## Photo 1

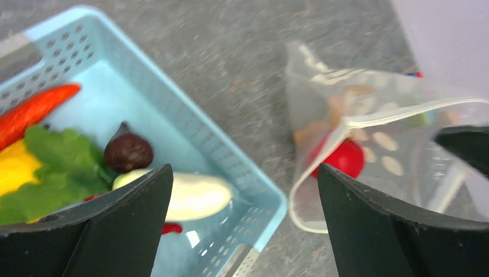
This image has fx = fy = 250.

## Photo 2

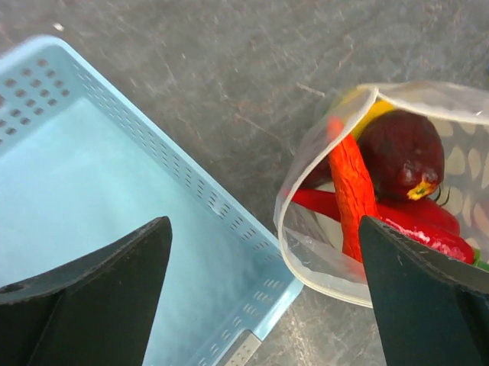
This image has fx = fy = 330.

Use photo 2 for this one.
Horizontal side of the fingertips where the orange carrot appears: right
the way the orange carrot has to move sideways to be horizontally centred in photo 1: right.
